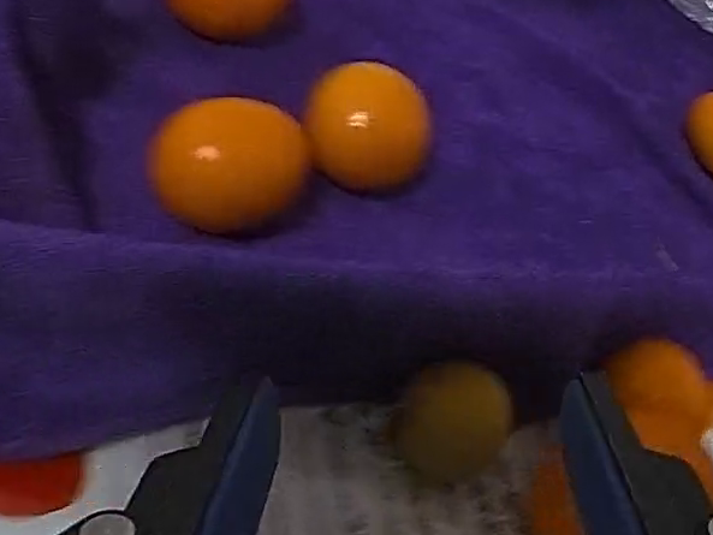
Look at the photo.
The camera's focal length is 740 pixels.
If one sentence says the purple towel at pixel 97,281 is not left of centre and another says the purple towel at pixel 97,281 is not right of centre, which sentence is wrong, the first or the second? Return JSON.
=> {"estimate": "the first"}
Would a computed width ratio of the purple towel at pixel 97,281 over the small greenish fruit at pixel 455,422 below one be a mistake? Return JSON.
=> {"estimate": "yes"}
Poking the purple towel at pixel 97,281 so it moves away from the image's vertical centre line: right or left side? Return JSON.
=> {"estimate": "right"}
